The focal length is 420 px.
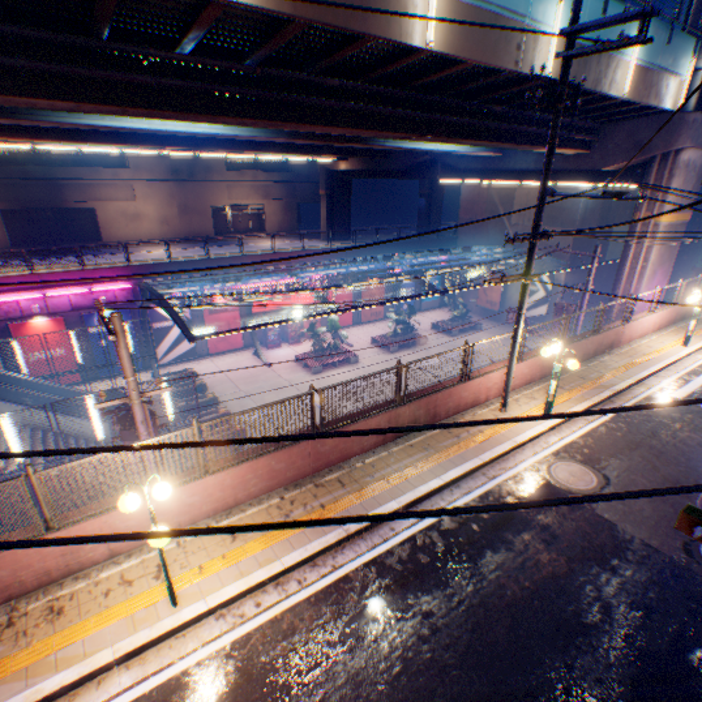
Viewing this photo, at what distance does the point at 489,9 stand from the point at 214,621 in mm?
15363

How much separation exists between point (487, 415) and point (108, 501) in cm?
982

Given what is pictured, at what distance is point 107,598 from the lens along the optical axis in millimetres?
6875

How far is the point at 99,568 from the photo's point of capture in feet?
24.3

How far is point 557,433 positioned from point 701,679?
6.60 m

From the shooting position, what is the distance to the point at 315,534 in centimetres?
813

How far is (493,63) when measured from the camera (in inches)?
474

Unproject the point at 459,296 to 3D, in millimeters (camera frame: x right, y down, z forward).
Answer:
(11561, -5570, 44084)

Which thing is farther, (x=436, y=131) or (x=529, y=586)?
(x=436, y=131)

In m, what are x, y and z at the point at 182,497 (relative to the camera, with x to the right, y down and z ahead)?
(-3.25, 2.86, 8.01)

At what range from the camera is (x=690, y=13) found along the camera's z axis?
18.0 m

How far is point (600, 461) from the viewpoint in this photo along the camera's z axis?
1064 cm

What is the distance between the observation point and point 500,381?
1319 cm

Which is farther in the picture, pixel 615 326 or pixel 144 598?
pixel 615 326

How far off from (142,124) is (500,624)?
59.3ft

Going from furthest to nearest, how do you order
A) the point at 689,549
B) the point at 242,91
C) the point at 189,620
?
the point at 242,91 > the point at 689,549 > the point at 189,620

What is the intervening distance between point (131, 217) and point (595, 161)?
4204cm

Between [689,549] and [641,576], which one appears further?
[689,549]

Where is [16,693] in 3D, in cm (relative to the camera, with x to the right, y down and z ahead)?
(-454, 467, 556)

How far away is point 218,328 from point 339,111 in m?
21.2

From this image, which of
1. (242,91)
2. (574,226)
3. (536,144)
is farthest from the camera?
(574,226)

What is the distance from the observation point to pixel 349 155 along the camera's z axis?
32.5 meters

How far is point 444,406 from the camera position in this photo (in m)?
11.9
